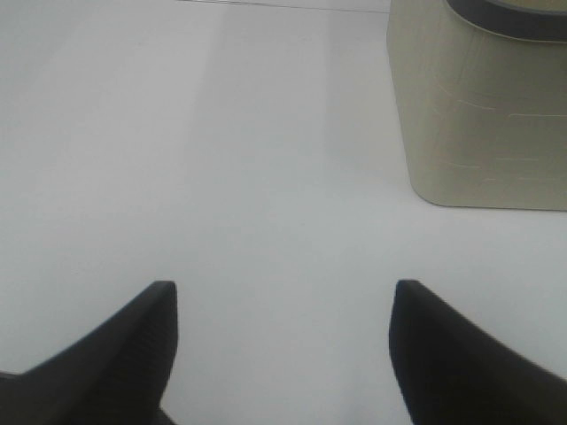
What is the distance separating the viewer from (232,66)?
56.9 centimetres

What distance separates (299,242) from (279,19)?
0.379m

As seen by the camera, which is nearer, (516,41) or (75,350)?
(75,350)

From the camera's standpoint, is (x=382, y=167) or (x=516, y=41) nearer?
(x=516, y=41)

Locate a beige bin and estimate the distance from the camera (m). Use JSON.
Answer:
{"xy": [483, 115], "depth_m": 0.339}

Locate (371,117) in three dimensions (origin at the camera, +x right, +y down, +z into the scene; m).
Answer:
(0.101, -0.092, 0.511)

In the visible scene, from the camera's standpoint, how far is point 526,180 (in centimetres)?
39.6

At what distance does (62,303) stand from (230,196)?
17.2 centimetres

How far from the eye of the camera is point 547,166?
0.380 meters

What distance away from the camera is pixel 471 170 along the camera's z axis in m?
0.389

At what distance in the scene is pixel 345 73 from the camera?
563mm

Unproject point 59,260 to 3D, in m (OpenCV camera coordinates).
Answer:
(-0.197, 0.056, 0.393)

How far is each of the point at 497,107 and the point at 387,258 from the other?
153 mm

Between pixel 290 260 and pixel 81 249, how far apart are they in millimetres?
187

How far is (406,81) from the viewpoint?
465mm

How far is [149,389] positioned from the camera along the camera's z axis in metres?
0.098

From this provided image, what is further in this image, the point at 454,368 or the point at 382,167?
the point at 382,167

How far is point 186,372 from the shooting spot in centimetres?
33.5
